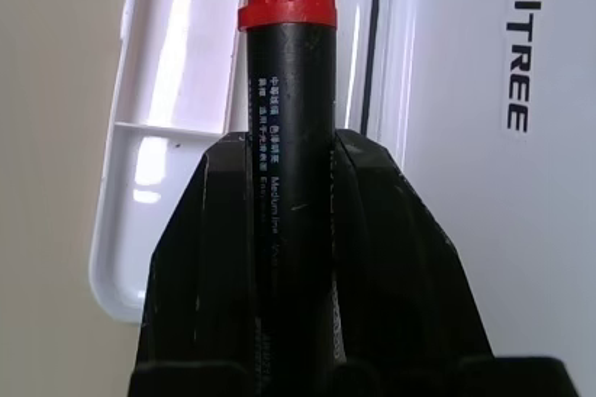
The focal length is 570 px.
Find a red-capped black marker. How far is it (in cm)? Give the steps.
Position in the image: (287, 18)
Edge pixels: (251, 137), (332, 137)
Apparent size = 332 - 251 = 81 px
True size ~ 1.6 cm
Distance = focal length * true size / apparent size = 570 * 1.6 / 81 = 11.3 cm
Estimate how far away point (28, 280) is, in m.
0.192
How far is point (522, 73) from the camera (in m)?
0.159
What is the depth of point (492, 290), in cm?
15.4
